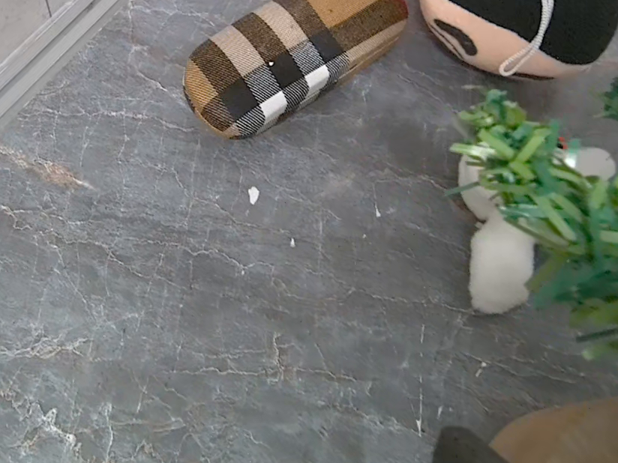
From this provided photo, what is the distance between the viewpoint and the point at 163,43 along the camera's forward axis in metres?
0.32

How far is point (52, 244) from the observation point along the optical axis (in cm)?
25.0

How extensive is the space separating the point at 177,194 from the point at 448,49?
21.6 cm

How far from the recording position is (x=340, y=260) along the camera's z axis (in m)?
0.28

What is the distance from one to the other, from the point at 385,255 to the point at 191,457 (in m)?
0.14

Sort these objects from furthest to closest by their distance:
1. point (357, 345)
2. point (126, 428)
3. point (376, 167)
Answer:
point (376, 167), point (357, 345), point (126, 428)

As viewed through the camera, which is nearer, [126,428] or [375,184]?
[126,428]

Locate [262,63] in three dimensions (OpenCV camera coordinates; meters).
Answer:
(-0.028, -0.092, 0.285)

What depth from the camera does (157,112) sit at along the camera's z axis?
29.8 cm

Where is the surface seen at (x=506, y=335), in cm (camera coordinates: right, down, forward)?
(9.6, 4.8, 29.0)

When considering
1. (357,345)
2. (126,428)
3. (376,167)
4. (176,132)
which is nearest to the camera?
(126,428)

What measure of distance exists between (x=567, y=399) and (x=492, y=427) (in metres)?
0.04

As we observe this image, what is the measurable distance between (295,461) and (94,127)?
0.663 feet

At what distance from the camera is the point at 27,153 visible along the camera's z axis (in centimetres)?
26.7

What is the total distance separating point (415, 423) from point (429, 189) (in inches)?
4.85

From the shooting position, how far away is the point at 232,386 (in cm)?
24.6

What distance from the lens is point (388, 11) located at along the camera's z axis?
329mm

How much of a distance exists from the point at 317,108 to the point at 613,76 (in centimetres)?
20.9

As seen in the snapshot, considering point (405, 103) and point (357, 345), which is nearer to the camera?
point (357, 345)

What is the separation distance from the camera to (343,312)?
0.27m

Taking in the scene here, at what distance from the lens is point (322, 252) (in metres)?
0.28

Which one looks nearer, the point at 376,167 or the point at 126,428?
the point at 126,428

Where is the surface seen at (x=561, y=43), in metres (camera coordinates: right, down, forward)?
(0.136, -0.100, 0.309)
